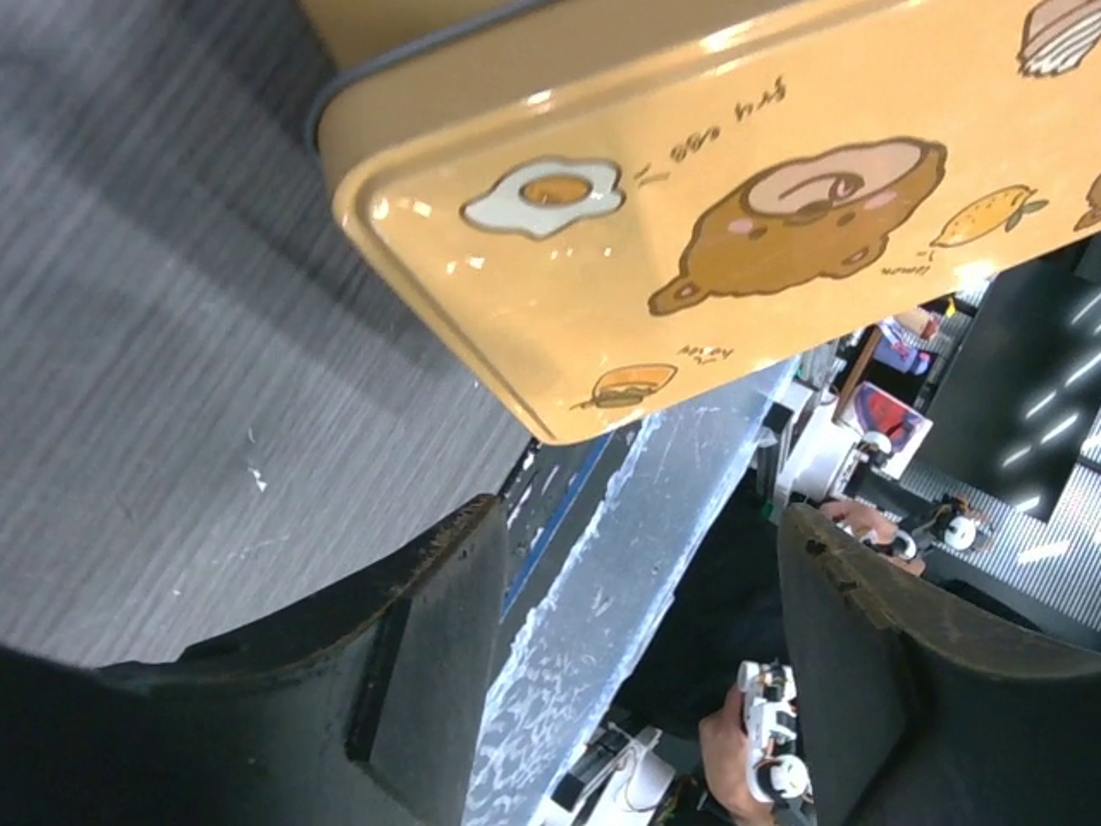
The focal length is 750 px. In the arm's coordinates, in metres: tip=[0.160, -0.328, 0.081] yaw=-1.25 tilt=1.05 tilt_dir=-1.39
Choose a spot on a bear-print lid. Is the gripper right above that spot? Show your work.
Bear-print lid: pixel (659, 188)
Spot straight below the gripper: (378, 369)
Offset right in the picture ≈ 0.022 m
Offset up in the picture ≈ 0.060 m
Picture right, in the arm's axes = (cos(yaw), sin(yaw)) = (cos(-1.25), sin(-1.25)) = (0.315, -0.949)
Picture up, in the arm's axes = (-sin(yaw), cos(yaw)) = (0.949, 0.315)
Move = offset right × picture right + offset up × picture up = 0.022 × (0.315, -0.949) + 0.060 × (0.949, 0.315) = (0.064, -0.002) m
Goal = tip + move = (0.160, -0.328) + (0.064, -0.002) = (0.224, -0.330) m
Distance to move = √(0.064² + (-0.002)²) = 0.064 m
Lined up (within 0.02 m)? 0.064 ≥ 0.02, so no
